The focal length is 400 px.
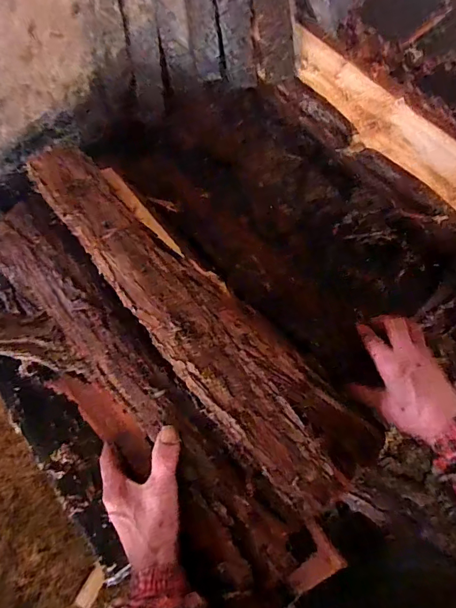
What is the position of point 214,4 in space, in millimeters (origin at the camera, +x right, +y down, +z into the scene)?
(-17, -387, 521)

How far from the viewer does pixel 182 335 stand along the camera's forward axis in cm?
41.0

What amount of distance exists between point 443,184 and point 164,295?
14.64 inches

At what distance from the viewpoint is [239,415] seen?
0.388 m

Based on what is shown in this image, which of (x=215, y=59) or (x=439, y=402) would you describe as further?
(x=215, y=59)

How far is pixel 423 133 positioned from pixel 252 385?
1.266ft

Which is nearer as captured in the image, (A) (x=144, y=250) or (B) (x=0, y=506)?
(A) (x=144, y=250)

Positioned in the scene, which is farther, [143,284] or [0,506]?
[0,506]

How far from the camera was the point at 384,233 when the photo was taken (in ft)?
1.865

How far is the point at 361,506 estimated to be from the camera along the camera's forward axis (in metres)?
0.465

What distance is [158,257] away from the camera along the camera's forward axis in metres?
0.448

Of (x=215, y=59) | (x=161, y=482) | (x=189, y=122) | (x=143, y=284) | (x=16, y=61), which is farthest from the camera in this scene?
(x=189, y=122)

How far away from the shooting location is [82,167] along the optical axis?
47.5cm

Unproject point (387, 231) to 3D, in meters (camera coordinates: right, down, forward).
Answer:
(0.224, -0.101, 0.566)

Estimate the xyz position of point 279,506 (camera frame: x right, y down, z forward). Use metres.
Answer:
(0.047, 0.185, 0.370)

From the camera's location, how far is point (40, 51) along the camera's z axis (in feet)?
1.609

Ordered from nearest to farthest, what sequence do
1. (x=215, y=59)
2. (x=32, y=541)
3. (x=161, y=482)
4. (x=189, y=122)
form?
(x=161, y=482), (x=215, y=59), (x=189, y=122), (x=32, y=541)

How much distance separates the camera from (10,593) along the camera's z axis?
117.0 centimetres

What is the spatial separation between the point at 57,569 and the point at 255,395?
119.1 cm

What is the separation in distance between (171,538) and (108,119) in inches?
22.13

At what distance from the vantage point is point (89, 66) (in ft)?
1.783

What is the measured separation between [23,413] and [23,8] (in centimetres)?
46.5

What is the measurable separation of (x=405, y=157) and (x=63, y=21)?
0.444 meters
